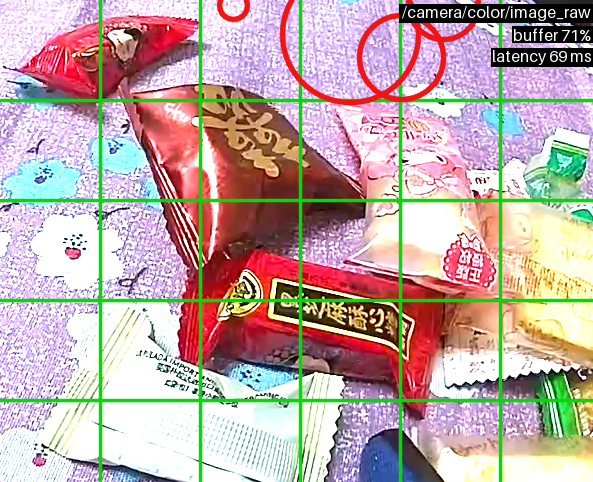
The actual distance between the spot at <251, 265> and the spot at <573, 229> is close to 8.9 centimetres.
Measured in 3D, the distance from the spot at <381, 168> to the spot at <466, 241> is 3.1 centimetres.
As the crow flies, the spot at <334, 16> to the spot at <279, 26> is 3.3 centimetres.
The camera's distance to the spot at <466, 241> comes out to 13.0 centimetres.
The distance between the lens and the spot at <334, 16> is 24.4 centimetres.
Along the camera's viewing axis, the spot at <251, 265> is 12.3 centimetres out.
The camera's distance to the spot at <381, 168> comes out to 14.7 centimetres.
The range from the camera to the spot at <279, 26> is 22.7 centimetres.
